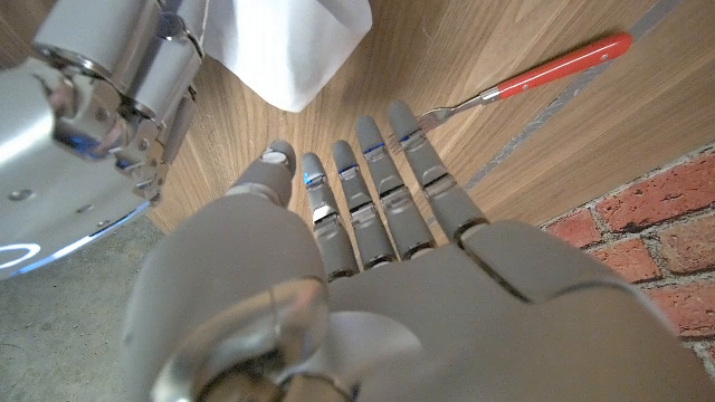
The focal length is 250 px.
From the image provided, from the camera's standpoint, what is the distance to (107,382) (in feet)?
2.010

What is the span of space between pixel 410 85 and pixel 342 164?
0.364 ft

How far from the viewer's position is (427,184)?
0.362ft

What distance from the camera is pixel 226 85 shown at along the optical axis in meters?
0.207

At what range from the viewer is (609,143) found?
12.13 inches

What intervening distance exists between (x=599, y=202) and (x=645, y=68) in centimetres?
28.8

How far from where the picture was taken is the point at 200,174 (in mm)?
304

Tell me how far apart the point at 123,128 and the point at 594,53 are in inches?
11.68

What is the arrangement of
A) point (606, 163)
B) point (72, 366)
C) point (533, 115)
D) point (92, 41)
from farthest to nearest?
1. point (72, 366)
2. point (606, 163)
3. point (533, 115)
4. point (92, 41)

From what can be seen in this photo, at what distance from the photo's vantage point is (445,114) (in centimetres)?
24.8

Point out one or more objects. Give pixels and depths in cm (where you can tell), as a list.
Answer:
- paper (292,46)
- fork (525,83): 21.3 cm

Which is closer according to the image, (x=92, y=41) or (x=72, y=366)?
(x=92, y=41)

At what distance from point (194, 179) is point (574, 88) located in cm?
41.9

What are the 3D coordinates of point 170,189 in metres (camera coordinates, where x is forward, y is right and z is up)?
(0.324, -0.237, 0.022)

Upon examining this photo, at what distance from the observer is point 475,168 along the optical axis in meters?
0.332

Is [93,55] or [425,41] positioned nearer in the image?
[93,55]

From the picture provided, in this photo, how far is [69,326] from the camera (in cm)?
62.9

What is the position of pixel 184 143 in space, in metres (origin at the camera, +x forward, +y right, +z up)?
(0.258, -0.173, 0.061)
